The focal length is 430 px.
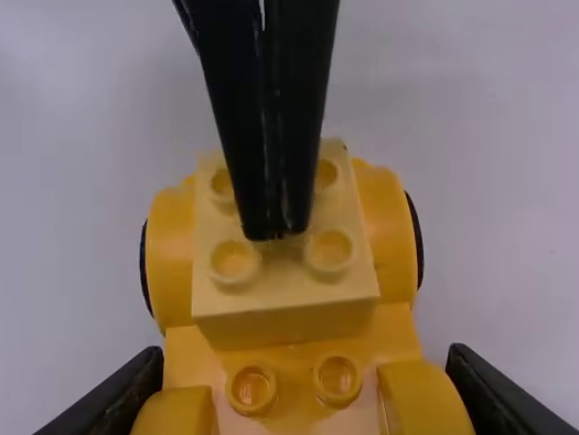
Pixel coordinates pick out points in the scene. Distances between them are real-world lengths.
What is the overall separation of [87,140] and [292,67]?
0.111 metres

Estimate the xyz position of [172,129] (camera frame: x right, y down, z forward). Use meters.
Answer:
(-0.040, -0.030, 0.148)

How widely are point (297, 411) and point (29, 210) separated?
102 mm

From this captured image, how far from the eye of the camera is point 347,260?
0.249ft

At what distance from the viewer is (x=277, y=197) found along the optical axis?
6.9 cm

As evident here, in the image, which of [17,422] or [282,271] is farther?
[17,422]

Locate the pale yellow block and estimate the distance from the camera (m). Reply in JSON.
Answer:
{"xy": [282, 282], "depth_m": 0.076}

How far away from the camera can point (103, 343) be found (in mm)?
109

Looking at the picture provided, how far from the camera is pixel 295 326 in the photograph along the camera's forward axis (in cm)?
8.0

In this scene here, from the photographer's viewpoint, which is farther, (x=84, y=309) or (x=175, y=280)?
(x=84, y=309)

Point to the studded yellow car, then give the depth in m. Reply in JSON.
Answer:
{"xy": [201, 351], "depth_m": 0.088}

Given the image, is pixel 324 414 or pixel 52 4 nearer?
pixel 324 414

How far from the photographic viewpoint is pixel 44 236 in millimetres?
127

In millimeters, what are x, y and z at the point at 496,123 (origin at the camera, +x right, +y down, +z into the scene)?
(70, -32, 142)

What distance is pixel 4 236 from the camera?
0.420 feet

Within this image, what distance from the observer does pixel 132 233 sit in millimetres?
126

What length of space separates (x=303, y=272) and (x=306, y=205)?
0.013m

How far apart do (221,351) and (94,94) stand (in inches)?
4.61

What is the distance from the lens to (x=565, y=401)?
95mm
